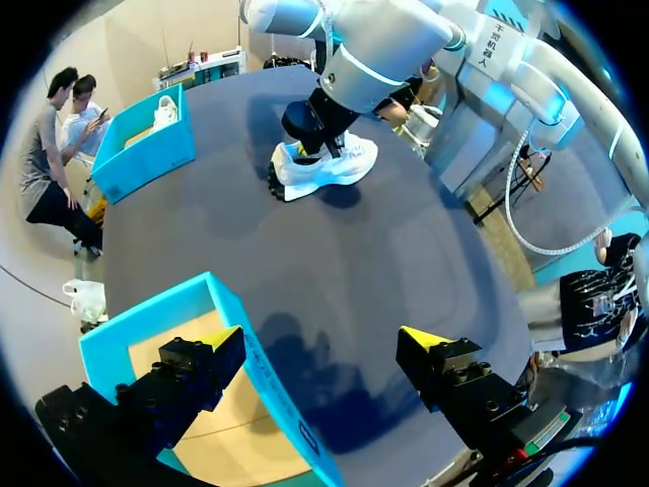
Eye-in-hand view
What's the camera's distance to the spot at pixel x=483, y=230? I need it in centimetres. 158.9 cm.
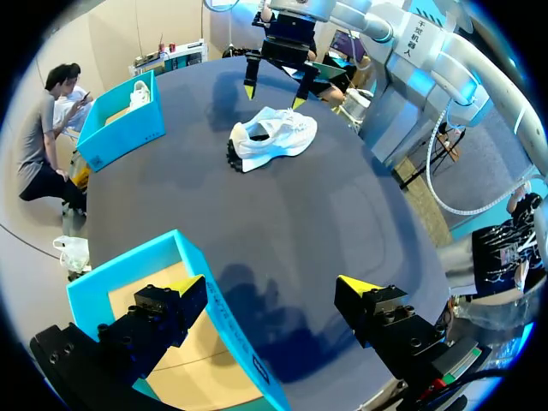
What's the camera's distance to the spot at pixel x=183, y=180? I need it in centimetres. 42.4 cm.
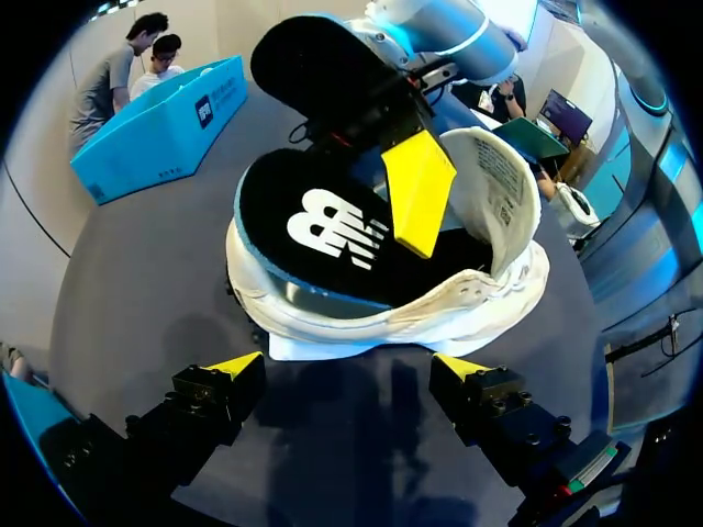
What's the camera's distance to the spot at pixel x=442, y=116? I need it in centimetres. 43.9 cm.
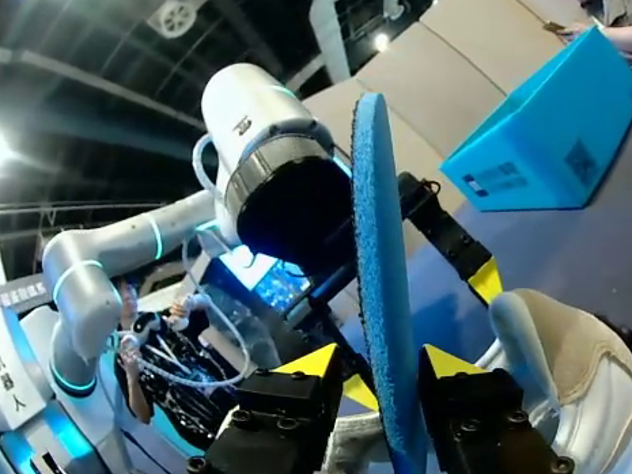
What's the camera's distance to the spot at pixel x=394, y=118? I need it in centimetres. 205.1 cm.
